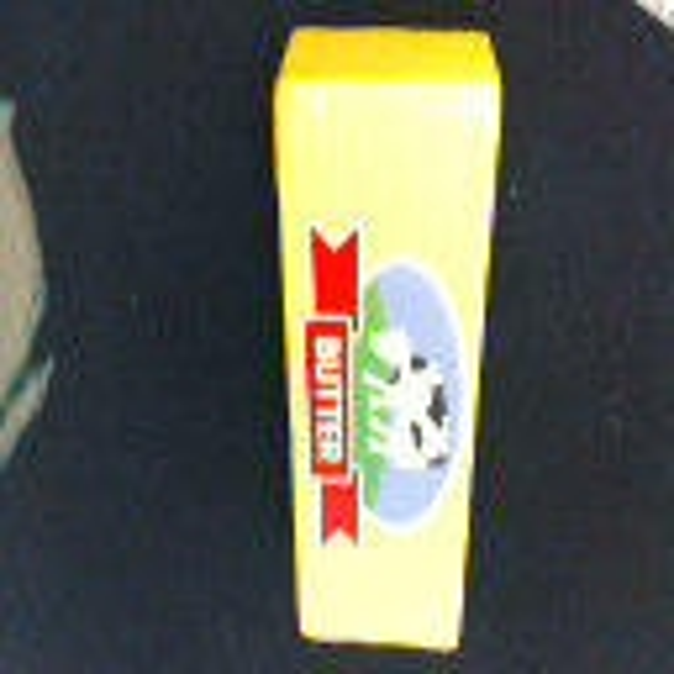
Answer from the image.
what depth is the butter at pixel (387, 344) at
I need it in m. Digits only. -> 0.105
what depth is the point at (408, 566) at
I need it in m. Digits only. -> 0.122
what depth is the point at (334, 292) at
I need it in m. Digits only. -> 0.102
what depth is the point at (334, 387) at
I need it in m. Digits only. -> 0.109
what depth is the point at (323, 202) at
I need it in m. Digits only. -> 0.096
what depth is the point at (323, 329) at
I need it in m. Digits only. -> 0.105
